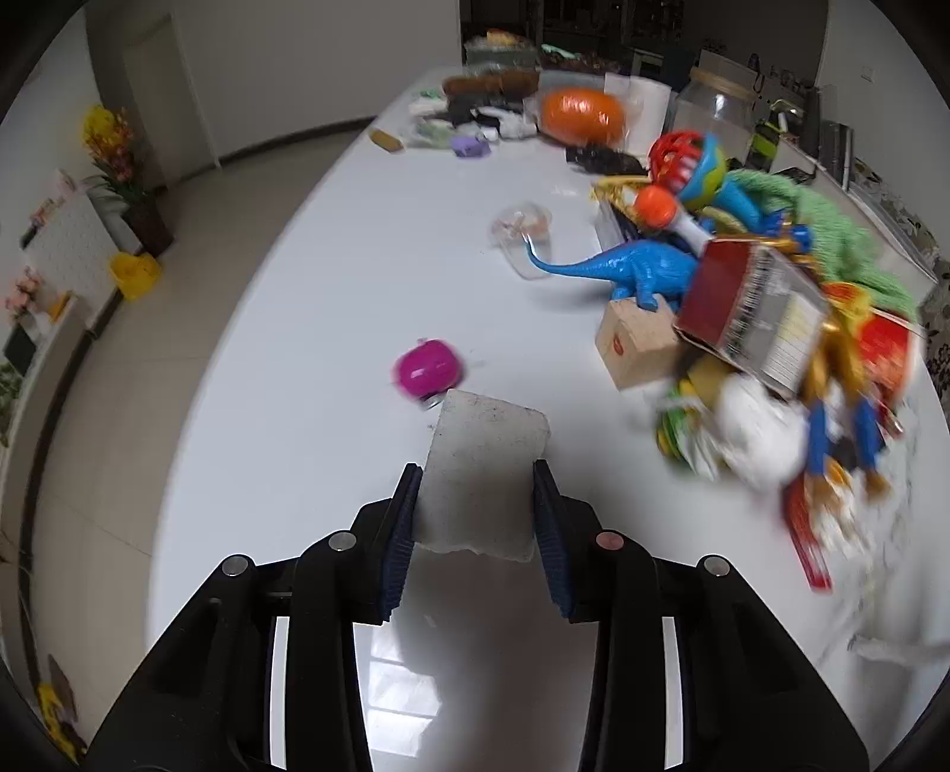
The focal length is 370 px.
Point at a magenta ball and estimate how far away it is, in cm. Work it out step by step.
Pixel: (429, 369)
Opposite edges: (402, 393), (455, 350)
Apparent span = sqrt((455 - 402)^2 + (393 - 350)^2) = 68 px
True span: about 3.4 cm
Distance from the camera = focal length * true span / apparent span = 370 * 3.4 / 68 = 18.5 cm
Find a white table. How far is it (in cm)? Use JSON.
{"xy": [333, 285], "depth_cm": 24.0}
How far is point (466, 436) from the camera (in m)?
0.120
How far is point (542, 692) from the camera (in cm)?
11.2
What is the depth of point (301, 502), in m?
0.160
